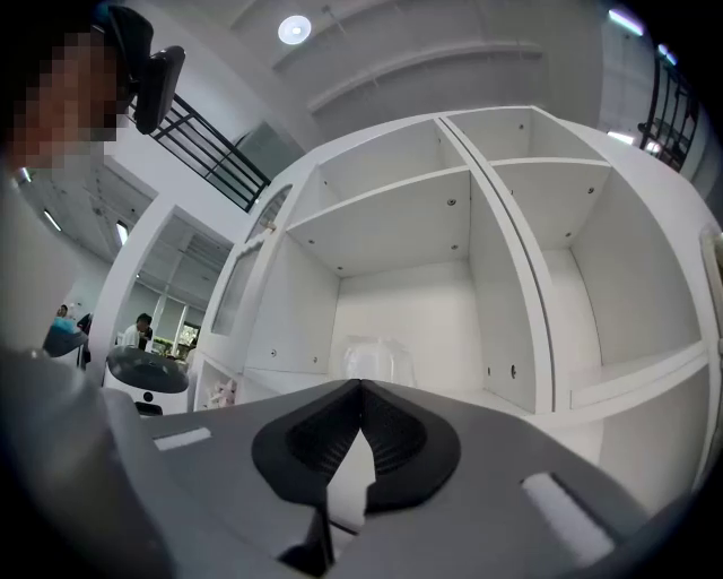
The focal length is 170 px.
Depth reading at the spot at pixel (x=246, y=339)? No need to be exact.
Answer:
27 centimetres
How far from the camera would you say the spot at pixel (x=215, y=385) is? No need to be exact.
Answer:
36 centimetres
what depth is the spot at pixel (x=485, y=251) at
No need to be exact.
Answer:
23 centimetres
What distance separates the spot at pixel (x=445, y=204) from the camera? No need to be exact.
Answer:
27 centimetres
Estimate how far the spot at pixel (x=353, y=276) lies from the spot at pixel (x=516, y=336) in the physical scene. No need to be exact.
Answer:
45 centimetres
whats closer to the camera the spot at pixel (x=353, y=276) or the spot at pixel (x=461, y=215)
Answer:
The spot at pixel (x=461, y=215)
Please tell me the depth of the spot at pixel (x=516, y=336) as seen from the camera. No need to be exact.
Answer:
14 centimetres
